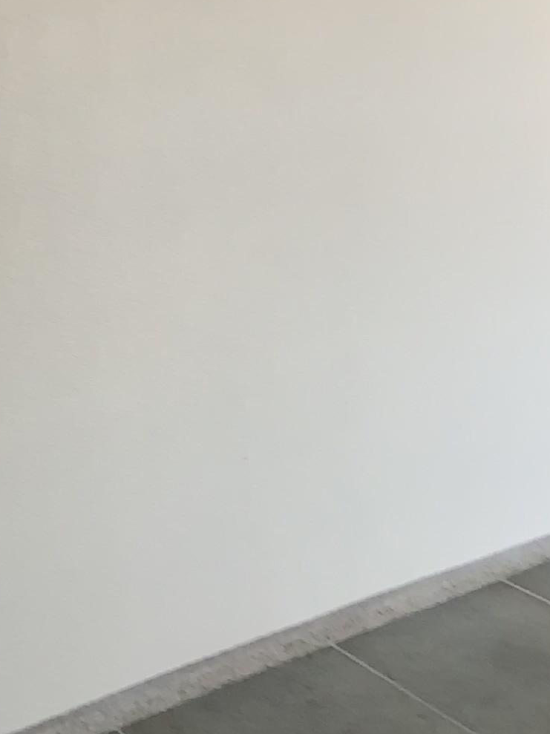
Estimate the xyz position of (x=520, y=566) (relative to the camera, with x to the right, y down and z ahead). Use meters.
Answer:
(0.75, 0.61, 3.70)

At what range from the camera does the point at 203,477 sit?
293cm

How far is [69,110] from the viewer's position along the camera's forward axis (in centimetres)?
246

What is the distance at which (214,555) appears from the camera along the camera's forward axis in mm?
3010

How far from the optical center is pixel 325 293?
9.95 feet

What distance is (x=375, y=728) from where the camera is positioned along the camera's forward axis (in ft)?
9.38

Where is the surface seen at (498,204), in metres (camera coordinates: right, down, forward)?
(0.64, -0.47, 3.39)

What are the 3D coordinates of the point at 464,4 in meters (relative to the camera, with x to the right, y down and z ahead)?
(0.51, -0.97, 3.12)

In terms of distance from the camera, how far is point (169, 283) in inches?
108

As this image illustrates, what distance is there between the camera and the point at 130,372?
272cm

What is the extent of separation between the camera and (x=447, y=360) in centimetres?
340

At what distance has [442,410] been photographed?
11.3 ft
